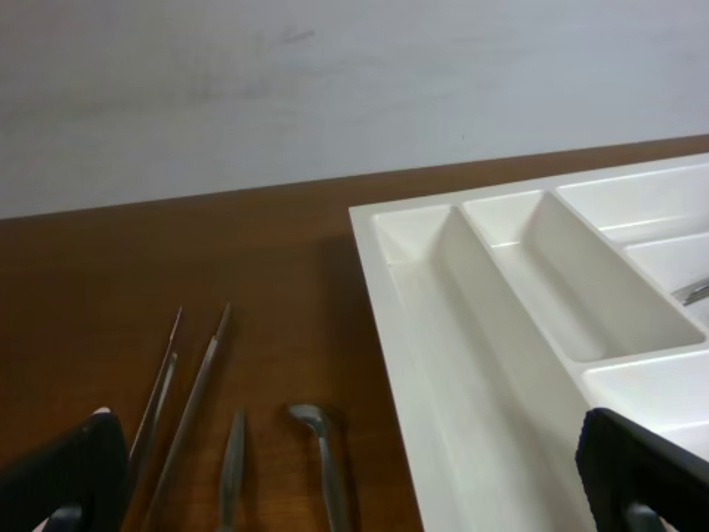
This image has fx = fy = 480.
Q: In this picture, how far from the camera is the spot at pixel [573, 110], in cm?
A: About 58.4 centimetres.
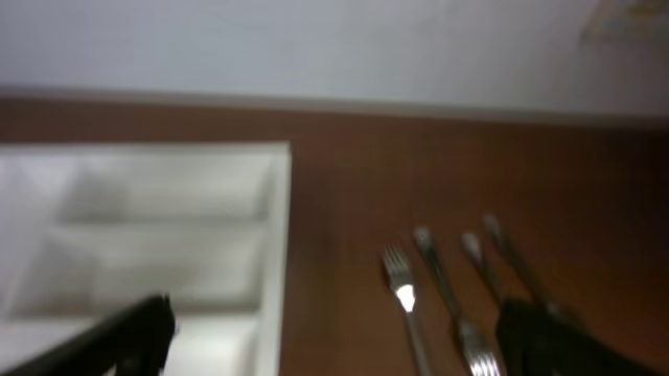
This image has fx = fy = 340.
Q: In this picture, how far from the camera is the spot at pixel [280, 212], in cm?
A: About 38.7 centimetres.
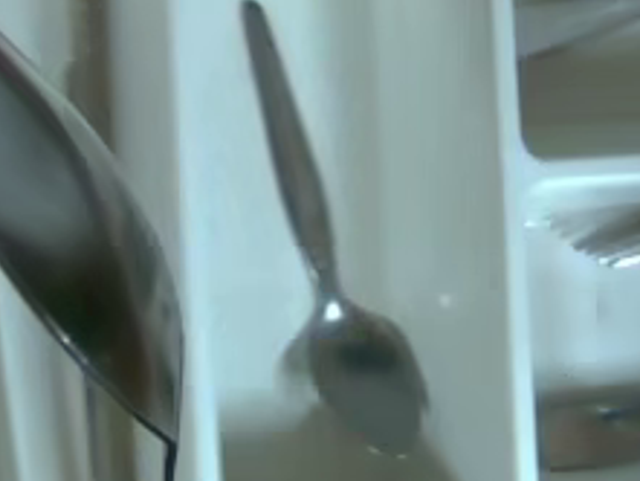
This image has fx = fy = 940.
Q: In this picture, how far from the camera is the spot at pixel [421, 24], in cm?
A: About 26.3 centimetres.
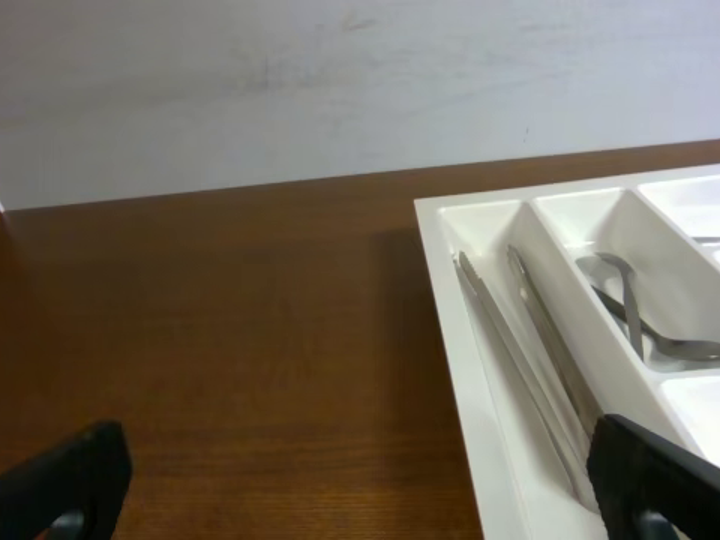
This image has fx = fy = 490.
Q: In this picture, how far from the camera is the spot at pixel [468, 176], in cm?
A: About 56.2 centimetres.
